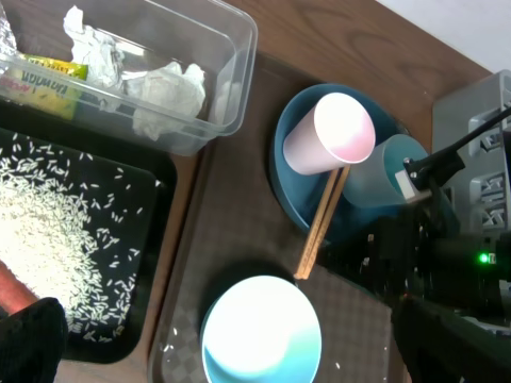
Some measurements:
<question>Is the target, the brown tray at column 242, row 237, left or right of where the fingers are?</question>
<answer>right</answer>
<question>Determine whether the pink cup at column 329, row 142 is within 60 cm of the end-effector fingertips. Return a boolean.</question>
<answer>true</answer>
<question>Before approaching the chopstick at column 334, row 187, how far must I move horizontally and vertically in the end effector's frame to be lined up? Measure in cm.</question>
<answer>right 12.0 cm / down 9.3 cm</answer>
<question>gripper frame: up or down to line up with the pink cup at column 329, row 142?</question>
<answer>down</answer>
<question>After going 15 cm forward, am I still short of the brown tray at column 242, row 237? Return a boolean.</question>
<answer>true</answer>
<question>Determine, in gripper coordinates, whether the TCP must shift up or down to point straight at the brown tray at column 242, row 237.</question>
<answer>down</answer>
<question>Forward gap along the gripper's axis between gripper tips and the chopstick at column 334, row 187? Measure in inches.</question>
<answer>11.0 in</answer>
